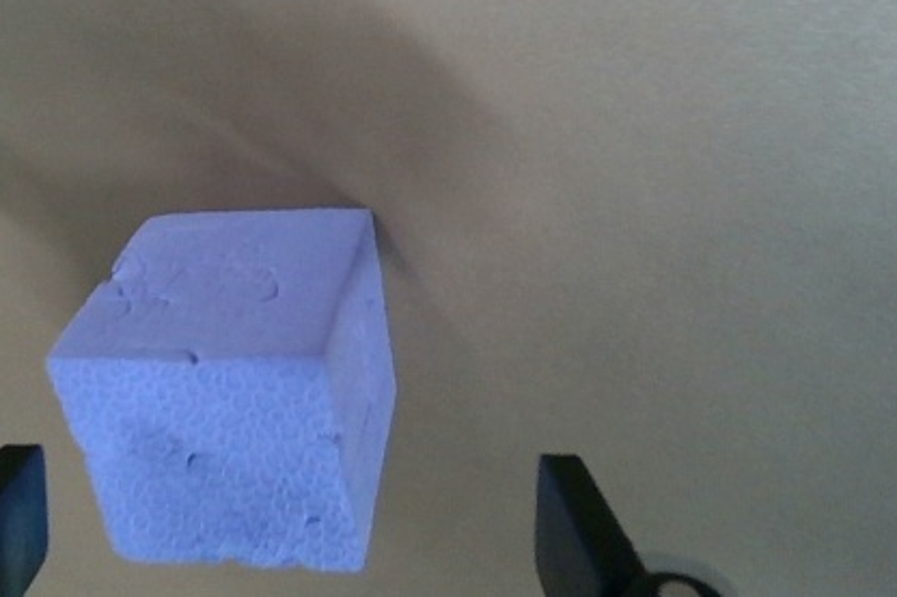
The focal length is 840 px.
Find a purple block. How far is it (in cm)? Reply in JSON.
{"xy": [225, 382], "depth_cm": 15.2}
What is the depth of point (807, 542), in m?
0.23
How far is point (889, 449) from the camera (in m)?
0.21
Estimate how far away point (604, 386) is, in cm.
21.3
